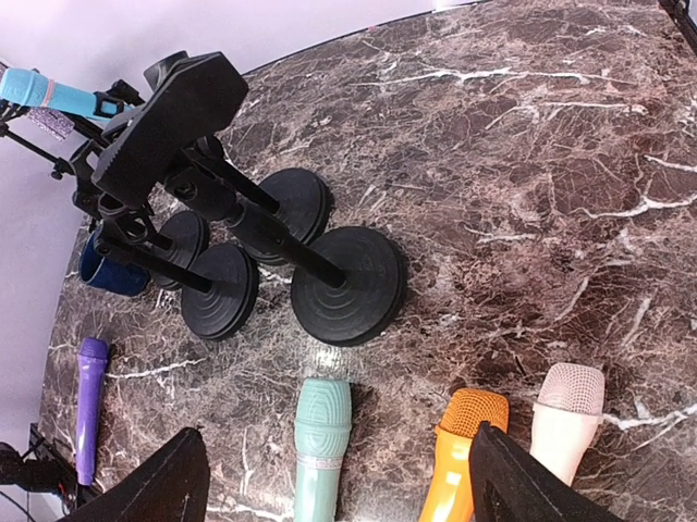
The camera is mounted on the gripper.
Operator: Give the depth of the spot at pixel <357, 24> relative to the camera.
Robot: 48.4 centimeters.
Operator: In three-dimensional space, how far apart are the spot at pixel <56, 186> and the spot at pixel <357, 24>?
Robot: 75.0 centimeters.
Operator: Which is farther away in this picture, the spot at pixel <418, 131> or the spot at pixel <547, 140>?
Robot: The spot at pixel <418, 131>.
